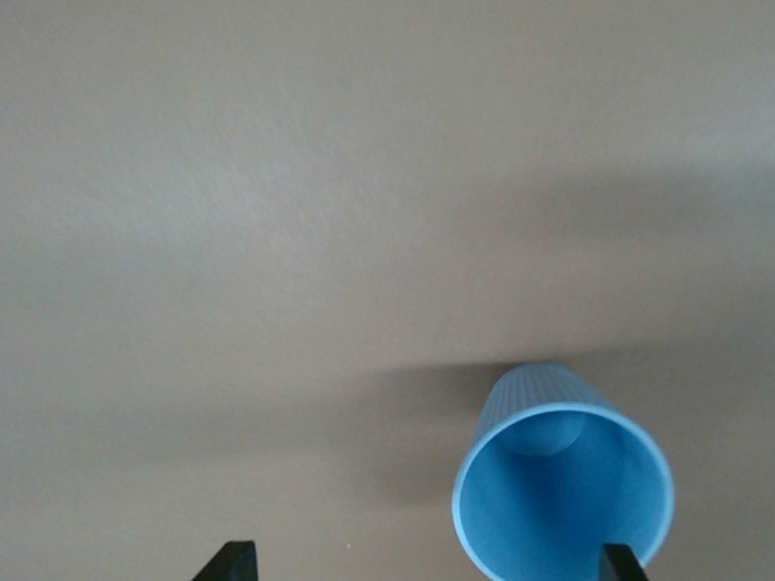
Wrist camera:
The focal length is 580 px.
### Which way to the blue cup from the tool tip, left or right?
Right

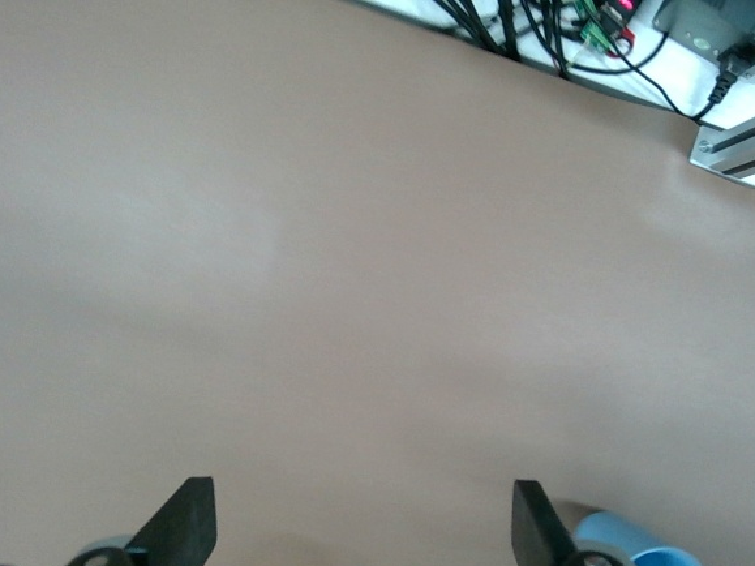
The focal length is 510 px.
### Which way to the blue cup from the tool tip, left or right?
Right

